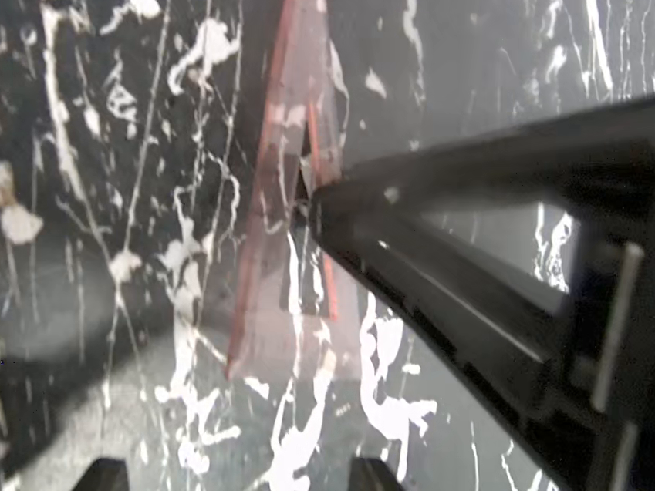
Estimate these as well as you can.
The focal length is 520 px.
How much depth separates the spot at pixel x=52, y=372 from the spot at pixel x=592, y=95?

Approx. 7.0 in.

What is the Euclidean distance between the spot at pixel x=592, y=95 and the spot at pixel x=301, y=35?

Approx. 7.9 in.

What's the distance from my viewpoint to the spot at pixel x=301, y=35?

Approx. 5.1 in.

What's the depth of the spot at pixel x=18, y=452 in this frame?

Approx. 3.8 in.

Where along the depth axis is the spot at pixel x=209, y=43, counting from the camera?

Approx. 4.4 in.

Find the real distance, not the image one, between the spot at pixel x=349, y=306 and the spot at pixel x=262, y=307.

Approx. 1.4 in.

How far away from the viewer does the spot at pixel x=349, y=306 sit?

Approx. 6.4 in.

